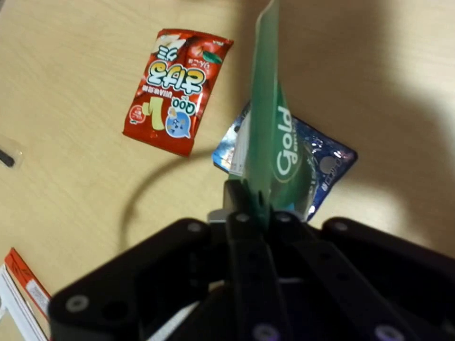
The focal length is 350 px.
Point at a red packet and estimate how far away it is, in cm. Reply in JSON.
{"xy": [178, 93], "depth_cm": 40.5}
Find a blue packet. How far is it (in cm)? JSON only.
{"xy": [327, 148], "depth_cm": 34.2}
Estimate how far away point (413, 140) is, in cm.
31.8
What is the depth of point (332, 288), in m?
0.085
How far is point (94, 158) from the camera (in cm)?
46.5
